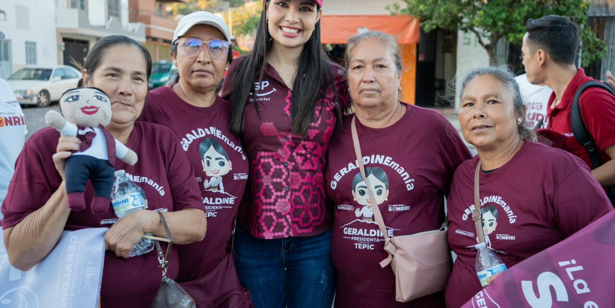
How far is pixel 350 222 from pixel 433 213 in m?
0.46

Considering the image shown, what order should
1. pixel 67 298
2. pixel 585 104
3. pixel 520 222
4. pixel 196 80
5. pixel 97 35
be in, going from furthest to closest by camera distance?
pixel 97 35, pixel 585 104, pixel 196 80, pixel 520 222, pixel 67 298

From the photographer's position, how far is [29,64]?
79.7 feet

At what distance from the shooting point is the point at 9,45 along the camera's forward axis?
73.7 ft

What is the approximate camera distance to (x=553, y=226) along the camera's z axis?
2.31 m

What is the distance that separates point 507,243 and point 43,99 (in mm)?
19135

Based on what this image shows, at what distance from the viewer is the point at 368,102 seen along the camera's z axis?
2797mm

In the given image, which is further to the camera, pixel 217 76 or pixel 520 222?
pixel 217 76

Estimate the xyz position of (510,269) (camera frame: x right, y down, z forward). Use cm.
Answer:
(89, 51, 222)

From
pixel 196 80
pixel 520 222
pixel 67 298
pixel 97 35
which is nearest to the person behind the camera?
pixel 67 298

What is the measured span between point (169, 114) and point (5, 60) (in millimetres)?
23440

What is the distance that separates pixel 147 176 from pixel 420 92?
15.6 meters

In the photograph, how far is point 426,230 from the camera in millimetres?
2758

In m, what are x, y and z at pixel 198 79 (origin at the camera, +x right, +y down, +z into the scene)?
(-0.59, -0.41, 2.74)

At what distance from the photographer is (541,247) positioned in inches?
91.0

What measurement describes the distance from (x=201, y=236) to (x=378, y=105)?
3.91 feet

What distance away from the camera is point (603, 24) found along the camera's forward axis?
12695 millimetres

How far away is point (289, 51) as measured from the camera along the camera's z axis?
3043 mm

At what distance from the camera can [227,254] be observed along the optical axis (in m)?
2.81

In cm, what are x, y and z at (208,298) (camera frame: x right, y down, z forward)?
(-52, 76, 266)

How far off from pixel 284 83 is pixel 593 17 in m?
12.6

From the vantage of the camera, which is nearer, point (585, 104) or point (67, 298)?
point (67, 298)
